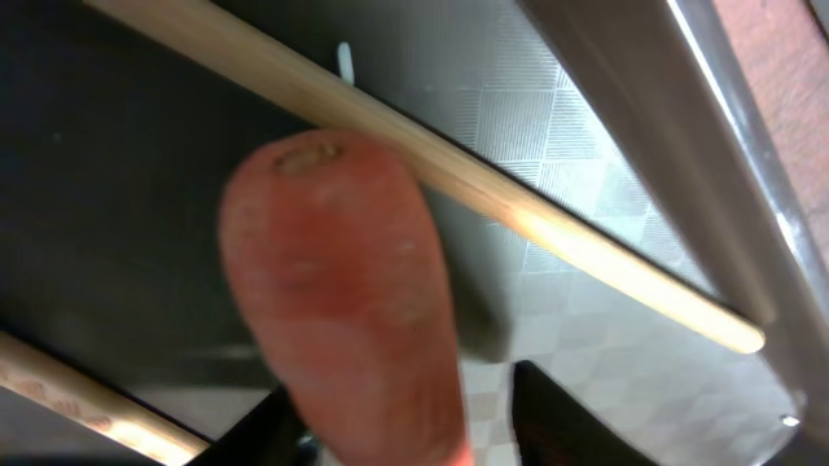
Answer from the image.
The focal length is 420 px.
Query: how far is the wooden chopstick @ 544,233 off the gripper centerline, left or right?
Result: Right: 2.6 centimetres.
